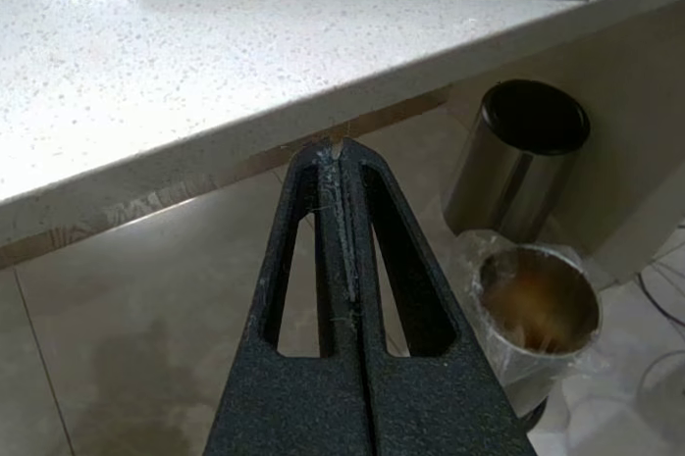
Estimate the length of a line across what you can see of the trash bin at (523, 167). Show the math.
Actual size: about 19.8 cm
Edges: (465, 145), (564, 183)
Apparent size = sqrt((564 - 465)^2 + (183 - 145)^2) = 106 px
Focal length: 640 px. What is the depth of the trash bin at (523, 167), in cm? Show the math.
Depth = focal length * actual size / apparent size = 640 * 19.8 / 106 = 119.5 cm
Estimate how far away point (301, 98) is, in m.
0.415
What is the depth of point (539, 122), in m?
1.258
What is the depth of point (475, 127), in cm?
128.2
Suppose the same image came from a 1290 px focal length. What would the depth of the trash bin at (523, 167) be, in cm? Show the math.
Depth = focal length * actual size / apparent size = 1290 * 19.8 / 106 = 241.0 cm
